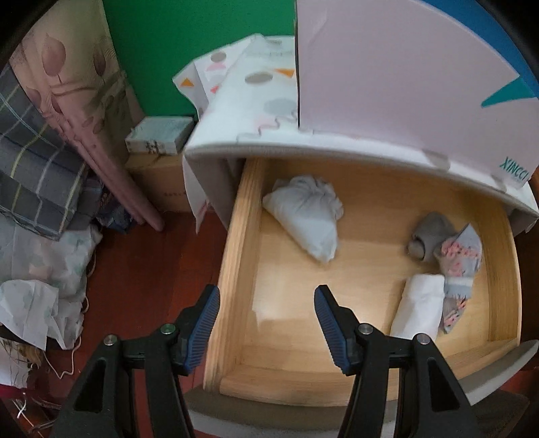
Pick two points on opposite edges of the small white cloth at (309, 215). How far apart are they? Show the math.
Actual span ≈ 7.5 cm
Edge pixels: (289, 234), (334, 192)
Span in the image = √((334 - 289)² + (234 - 192)²) = 62 px
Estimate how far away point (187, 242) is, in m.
0.65
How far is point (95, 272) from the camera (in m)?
0.63
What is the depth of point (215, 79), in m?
0.31
